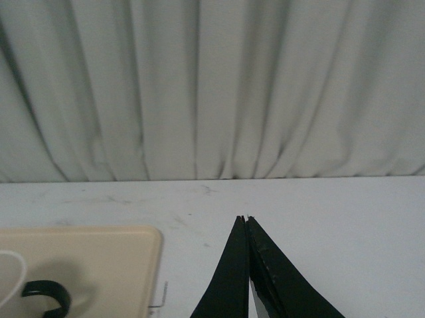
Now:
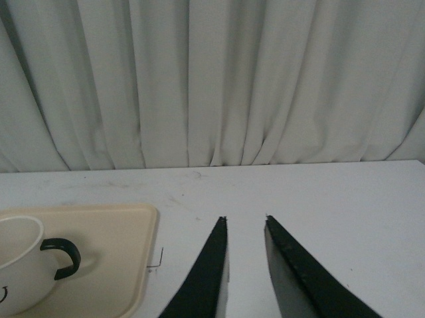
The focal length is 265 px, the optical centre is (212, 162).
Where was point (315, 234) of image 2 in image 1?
[341, 267]
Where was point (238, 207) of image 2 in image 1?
hidden
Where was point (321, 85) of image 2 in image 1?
[348, 93]
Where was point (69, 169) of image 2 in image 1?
[67, 180]
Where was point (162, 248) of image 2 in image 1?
[165, 282]
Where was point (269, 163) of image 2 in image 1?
[285, 176]
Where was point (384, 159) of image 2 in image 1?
[413, 174]
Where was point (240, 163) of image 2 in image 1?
[252, 177]
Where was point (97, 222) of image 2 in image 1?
[93, 246]
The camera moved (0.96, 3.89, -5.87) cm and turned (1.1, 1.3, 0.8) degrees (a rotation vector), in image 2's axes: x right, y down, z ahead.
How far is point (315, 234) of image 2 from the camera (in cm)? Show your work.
Same point in image 1: (341, 267)
Lens distortion: small
Corrected for the turn = (341, 267) rotated by (-1.1, -1.3, -0.8) degrees = (336, 270)
Disparity in y = 270 - 234 = 36 px
Pixels from centre = 270 - 162 = 108 px
Depth = (focal length × move down - pixels from centre × move ahead) / disparity = (265 × 3.89 - 108 × (-5.87)) / 36 = (1030.85 - (-633.96)) / 36 = 1664.81 / 36 = 46.2 cm
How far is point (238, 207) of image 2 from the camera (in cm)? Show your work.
Same point in image 1: hidden, so can't triangulate
Depth ≈ 51.9 cm
